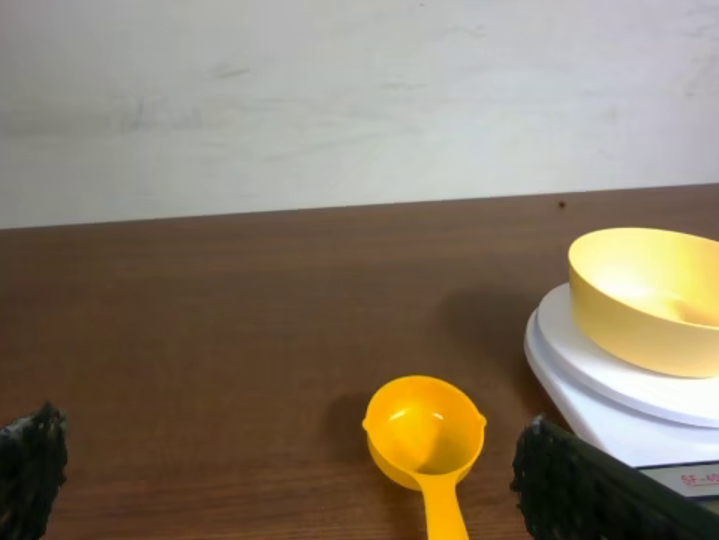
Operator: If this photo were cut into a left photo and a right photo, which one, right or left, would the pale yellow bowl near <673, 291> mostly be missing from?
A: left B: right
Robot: A
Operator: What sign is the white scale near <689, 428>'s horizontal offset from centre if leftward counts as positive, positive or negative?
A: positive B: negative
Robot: B
